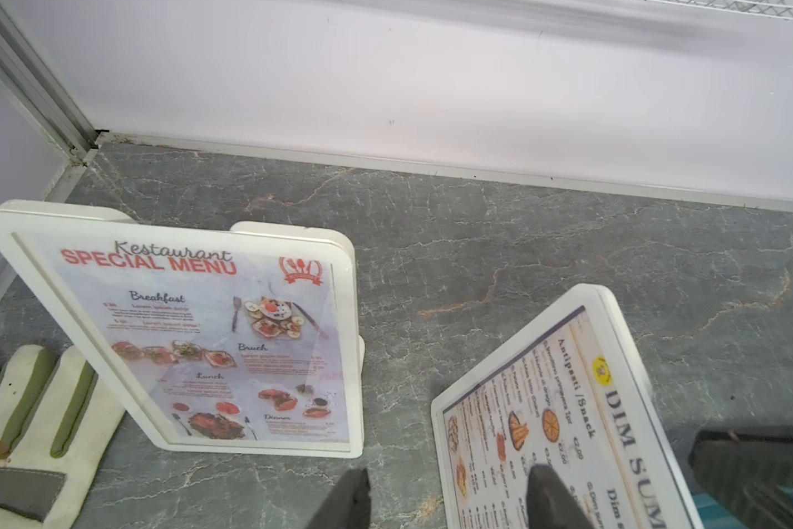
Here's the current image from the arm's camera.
1. Suppose another picture is butted against this photo's left edge. Is the SPECIAL MENU holder at 211,322 nearer that shared border than the opposite edge?
yes
2. Should the camera swing right or left to carry the SPECIAL MENU holder at 211,322 away from the centre of the view?
right
